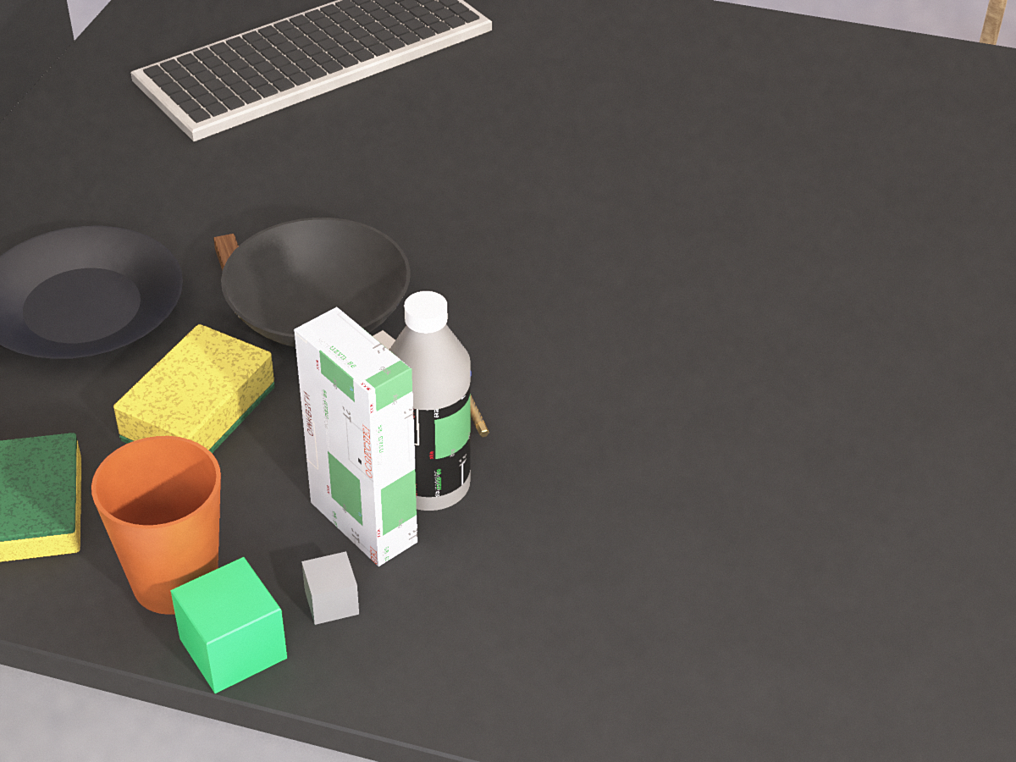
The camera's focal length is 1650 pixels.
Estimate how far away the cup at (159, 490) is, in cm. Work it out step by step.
Real size ~ 10.5 cm
Edge pixels: (137, 440), (197, 577)
Apparent size = sqrt((197 - 137)**2 + (577 - 440)**2) = 150 px
Distance = focal length * real size / apparent size = 1650 * 10.5 / 150 = 115.5 cm
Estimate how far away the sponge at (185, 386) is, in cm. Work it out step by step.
Real size ~ 8.2 cm
Edge pixels: (161, 360), (230, 433)
Apparent size = sqrt((230 - 161)**2 + (433 - 360)**2) = 100 px
Distance = focal length * real size / apparent size = 1650 * 8.2 / 100 = 135.3 cm
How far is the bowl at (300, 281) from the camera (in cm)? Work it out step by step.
Real size ~ 15.8 cm
Edge pixels: (224, 297), (408, 261)
Apparent size = sqrt((408 - 224)**2 + (297 - 261)**2) = 187 px
Distance = focal length * real size / apparent size = 1650 * 15.8 / 187 = 139.4 cm
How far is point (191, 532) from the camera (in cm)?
112.0
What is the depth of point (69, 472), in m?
1.243
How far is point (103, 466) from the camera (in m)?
1.141
